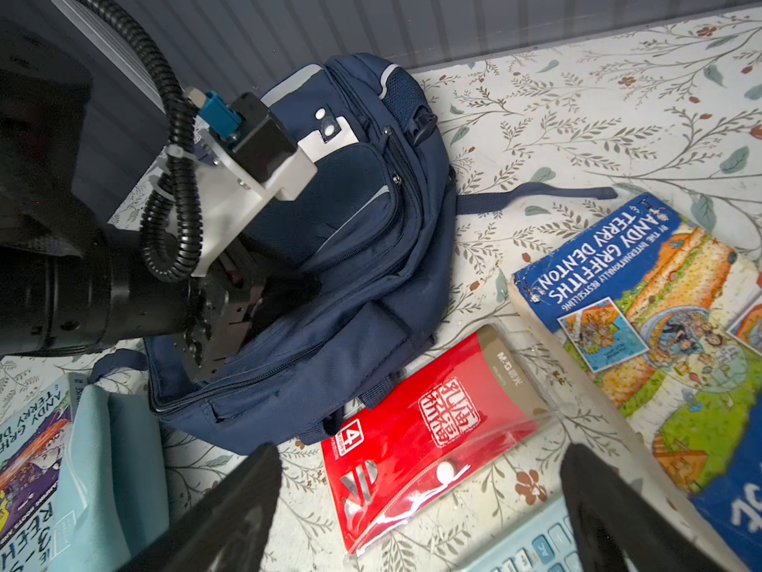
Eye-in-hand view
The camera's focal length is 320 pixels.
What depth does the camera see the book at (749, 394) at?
0.170 m

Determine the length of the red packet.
0.161 m

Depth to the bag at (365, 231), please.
0.268 m

